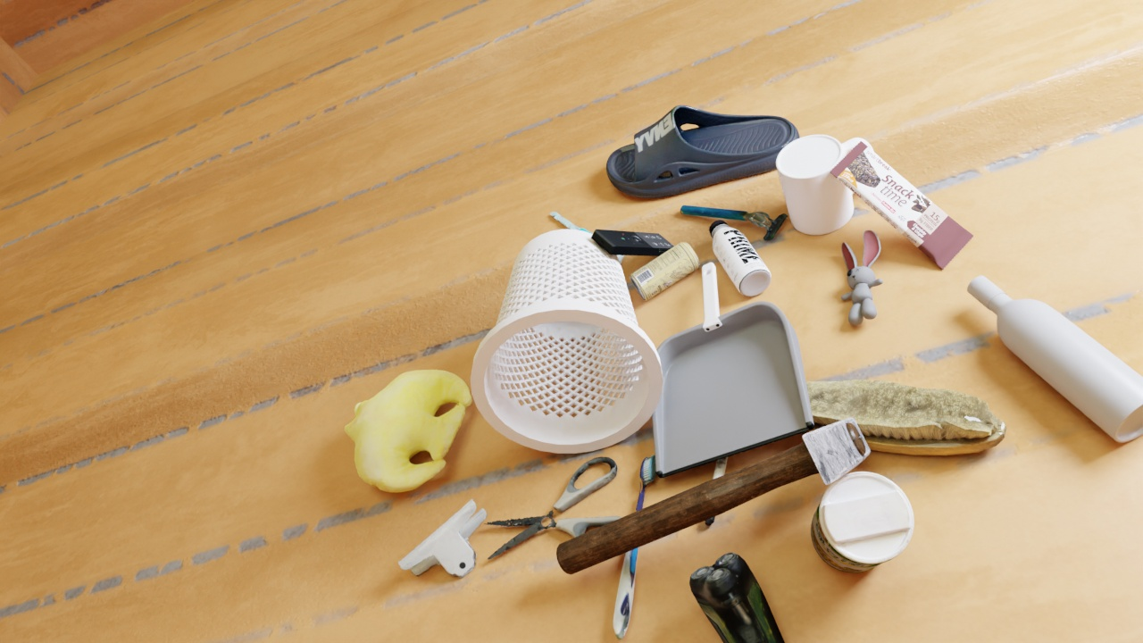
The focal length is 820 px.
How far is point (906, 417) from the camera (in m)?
0.739
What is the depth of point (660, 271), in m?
0.979
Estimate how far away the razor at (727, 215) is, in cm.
102.9
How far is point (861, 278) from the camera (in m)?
0.865
